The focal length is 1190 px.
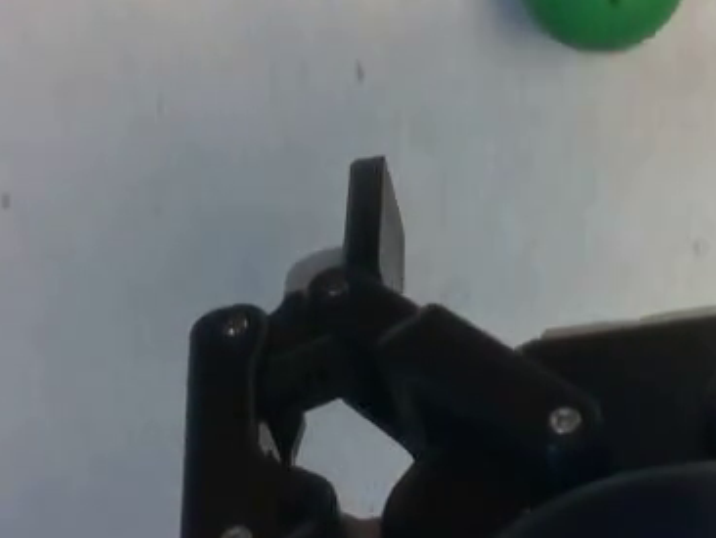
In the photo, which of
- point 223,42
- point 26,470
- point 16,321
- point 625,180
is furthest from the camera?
point 26,470

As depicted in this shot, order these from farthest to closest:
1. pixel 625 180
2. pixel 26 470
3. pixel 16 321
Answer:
1. pixel 26 470
2. pixel 16 321
3. pixel 625 180

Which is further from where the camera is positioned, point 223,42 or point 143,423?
point 143,423

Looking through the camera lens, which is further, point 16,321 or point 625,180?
point 16,321

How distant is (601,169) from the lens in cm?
35.4

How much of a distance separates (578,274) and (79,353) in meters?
0.163

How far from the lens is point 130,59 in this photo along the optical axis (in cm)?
33.3

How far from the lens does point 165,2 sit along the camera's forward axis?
1.061 feet

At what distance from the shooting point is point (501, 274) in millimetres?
377

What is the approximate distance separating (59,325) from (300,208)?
0.292 feet

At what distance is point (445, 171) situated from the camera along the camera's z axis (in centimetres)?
35.4

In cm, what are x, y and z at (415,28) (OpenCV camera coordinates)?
(1.6, -6.6, 32.7)

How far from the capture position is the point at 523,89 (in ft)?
1.110

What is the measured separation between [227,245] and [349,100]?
0.062m

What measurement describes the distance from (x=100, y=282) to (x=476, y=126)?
0.415ft

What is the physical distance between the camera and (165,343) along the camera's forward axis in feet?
1.286

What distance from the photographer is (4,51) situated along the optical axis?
13.06 inches

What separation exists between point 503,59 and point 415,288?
0.272 feet

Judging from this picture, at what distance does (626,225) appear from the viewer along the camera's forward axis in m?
0.366

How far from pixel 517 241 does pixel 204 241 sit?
0.316 ft

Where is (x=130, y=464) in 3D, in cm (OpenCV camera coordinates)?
(-8.0, 6.9, 42.5)

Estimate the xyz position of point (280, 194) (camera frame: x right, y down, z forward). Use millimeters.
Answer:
(-23, -22, 359)

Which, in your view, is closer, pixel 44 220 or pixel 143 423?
pixel 44 220
